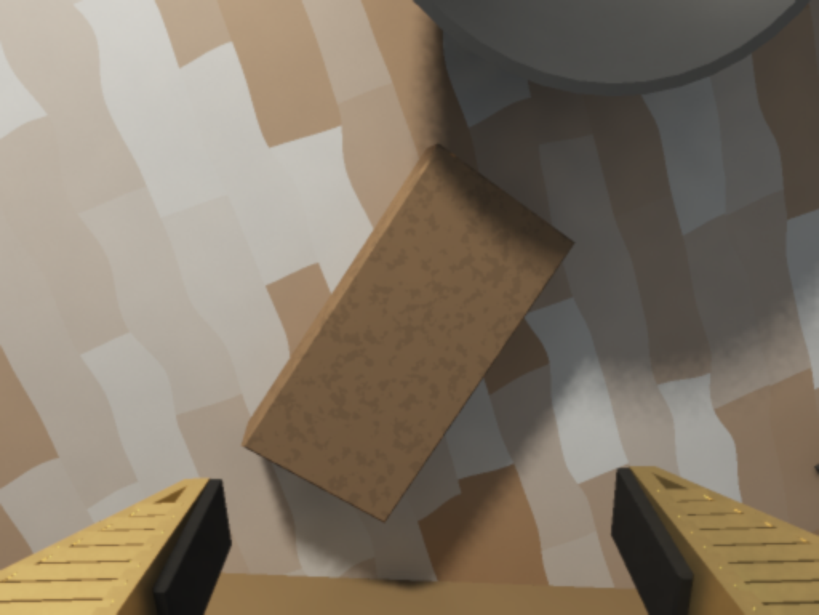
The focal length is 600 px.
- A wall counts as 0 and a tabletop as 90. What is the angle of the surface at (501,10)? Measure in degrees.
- 41 degrees
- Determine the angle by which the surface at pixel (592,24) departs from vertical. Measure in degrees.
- 41 degrees
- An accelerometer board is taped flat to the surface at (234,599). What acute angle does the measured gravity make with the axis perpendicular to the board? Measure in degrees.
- 90 degrees
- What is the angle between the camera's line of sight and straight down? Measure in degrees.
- 14 degrees
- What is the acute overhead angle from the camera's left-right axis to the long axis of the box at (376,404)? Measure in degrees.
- 56 degrees
